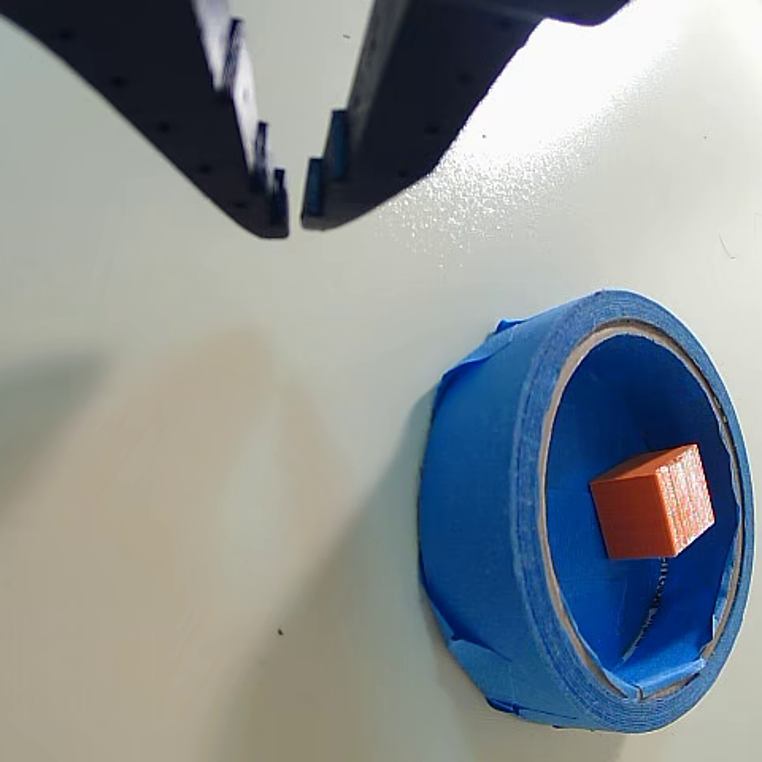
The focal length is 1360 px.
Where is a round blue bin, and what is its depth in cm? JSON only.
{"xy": [511, 524], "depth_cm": 15.8}
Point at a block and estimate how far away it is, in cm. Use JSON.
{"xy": [653, 504], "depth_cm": 17.9}
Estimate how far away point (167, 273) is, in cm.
14.7
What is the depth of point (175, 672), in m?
0.144
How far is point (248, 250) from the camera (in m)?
0.154
